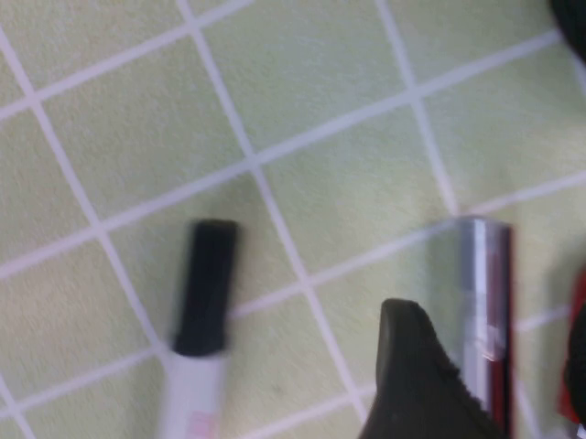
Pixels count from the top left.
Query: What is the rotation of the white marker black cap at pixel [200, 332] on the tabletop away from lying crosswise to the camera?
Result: 84 degrees.
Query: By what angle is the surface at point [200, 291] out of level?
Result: 11 degrees.
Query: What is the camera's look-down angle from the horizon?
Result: 80 degrees.
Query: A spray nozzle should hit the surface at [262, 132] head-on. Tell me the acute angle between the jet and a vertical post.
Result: 0 degrees.
